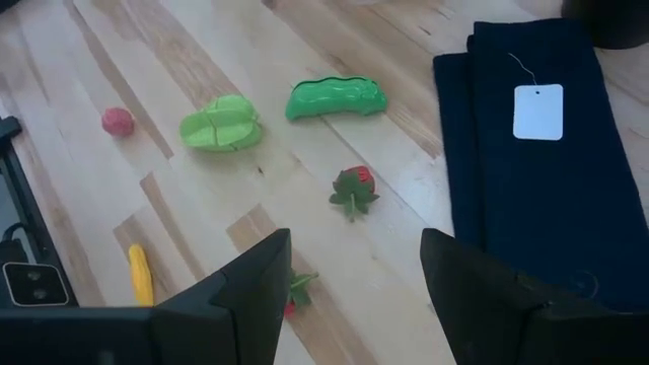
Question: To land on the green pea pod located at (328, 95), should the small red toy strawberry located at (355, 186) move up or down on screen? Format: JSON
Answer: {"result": "up"}

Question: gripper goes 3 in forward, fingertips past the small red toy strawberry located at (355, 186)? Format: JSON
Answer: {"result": false}

